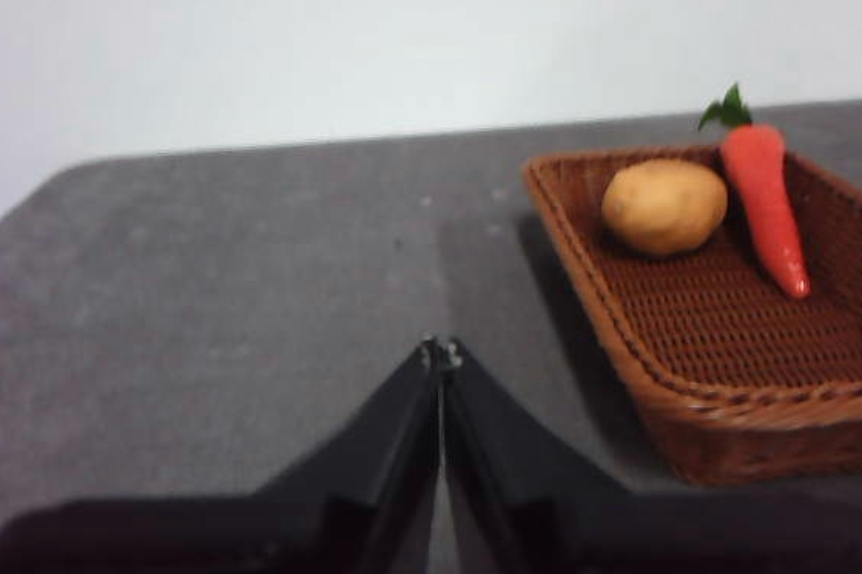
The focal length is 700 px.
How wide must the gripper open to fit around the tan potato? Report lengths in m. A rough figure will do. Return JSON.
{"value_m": 0.08}
